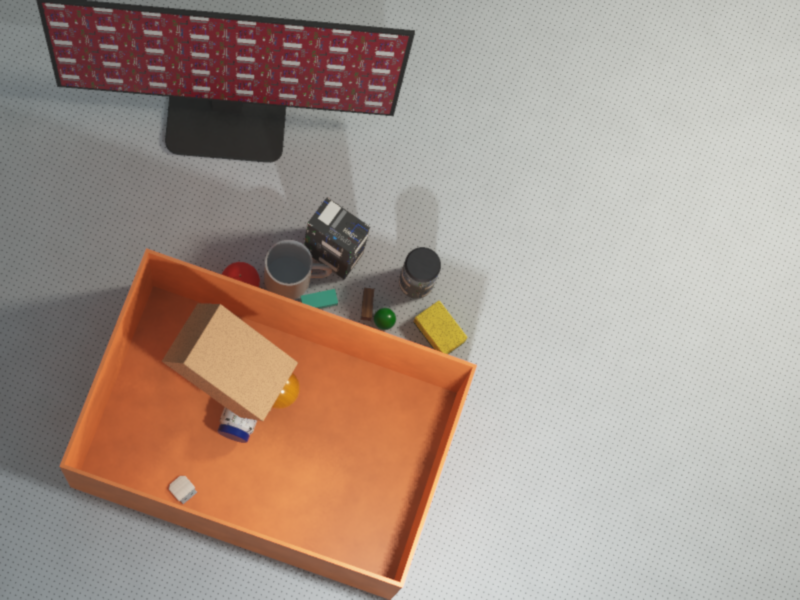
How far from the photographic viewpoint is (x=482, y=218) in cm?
337.1

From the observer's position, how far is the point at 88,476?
2959 mm

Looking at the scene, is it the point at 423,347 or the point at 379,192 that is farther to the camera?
the point at 379,192

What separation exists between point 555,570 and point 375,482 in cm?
35.9

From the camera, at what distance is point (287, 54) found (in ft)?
10.031

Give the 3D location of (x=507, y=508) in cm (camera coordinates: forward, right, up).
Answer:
(323.5, 19.4, -37.6)

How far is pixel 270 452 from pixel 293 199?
0.479 meters

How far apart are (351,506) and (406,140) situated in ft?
2.310

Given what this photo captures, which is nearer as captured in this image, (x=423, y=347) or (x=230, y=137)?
(x=423, y=347)

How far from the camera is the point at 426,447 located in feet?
10.650

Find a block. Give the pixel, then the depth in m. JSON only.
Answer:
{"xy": [367, 304], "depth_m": 3.281}

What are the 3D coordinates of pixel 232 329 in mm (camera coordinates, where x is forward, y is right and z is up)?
(3009, -281, -49)

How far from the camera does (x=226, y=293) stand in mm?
3151

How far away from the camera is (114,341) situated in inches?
119.58

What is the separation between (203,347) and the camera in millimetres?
2981

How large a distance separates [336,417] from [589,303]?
0.522 metres

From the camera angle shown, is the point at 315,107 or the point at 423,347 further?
the point at 315,107

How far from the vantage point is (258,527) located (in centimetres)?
318.1
